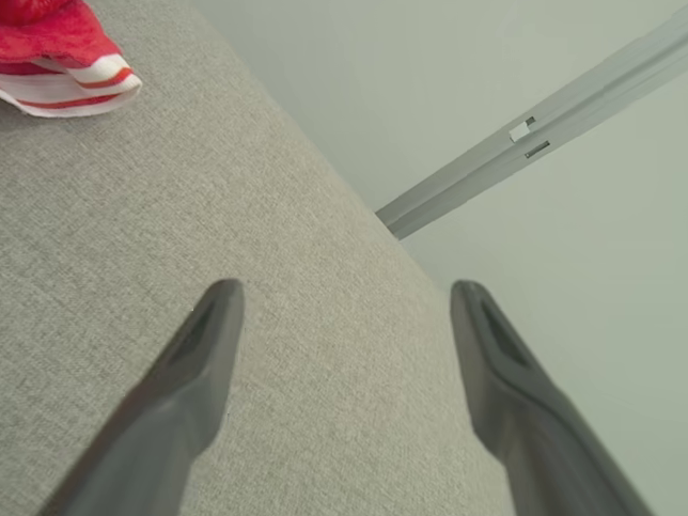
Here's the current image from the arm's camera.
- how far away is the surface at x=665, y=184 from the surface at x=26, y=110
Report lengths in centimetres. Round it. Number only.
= 74
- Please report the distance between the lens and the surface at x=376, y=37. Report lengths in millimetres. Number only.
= 644
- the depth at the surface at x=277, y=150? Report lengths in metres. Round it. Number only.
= 0.33
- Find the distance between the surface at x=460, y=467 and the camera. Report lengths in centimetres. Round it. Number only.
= 31
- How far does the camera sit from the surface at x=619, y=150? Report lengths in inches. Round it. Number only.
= 26
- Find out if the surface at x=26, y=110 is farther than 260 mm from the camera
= No
